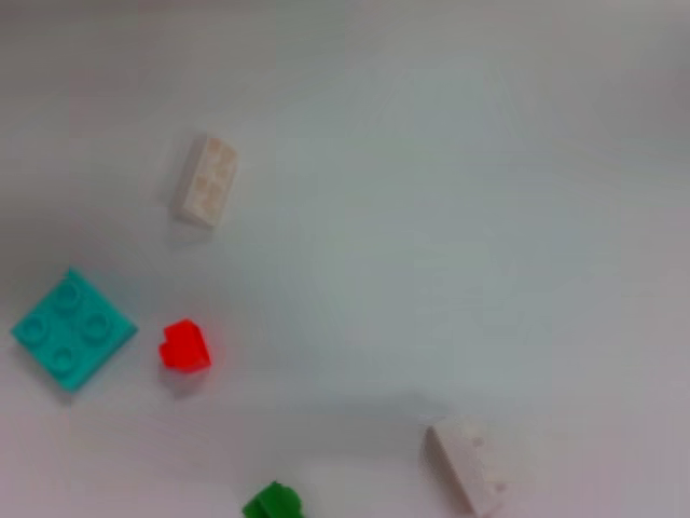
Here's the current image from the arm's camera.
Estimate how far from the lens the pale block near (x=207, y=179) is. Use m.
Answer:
0.247 meters
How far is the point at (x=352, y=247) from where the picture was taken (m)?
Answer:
0.249 meters
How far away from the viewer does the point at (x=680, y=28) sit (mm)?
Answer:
267 millimeters
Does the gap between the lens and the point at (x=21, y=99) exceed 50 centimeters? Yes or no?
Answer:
no
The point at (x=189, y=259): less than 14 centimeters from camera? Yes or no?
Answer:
no
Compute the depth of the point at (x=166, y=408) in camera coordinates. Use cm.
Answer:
23.7 centimeters
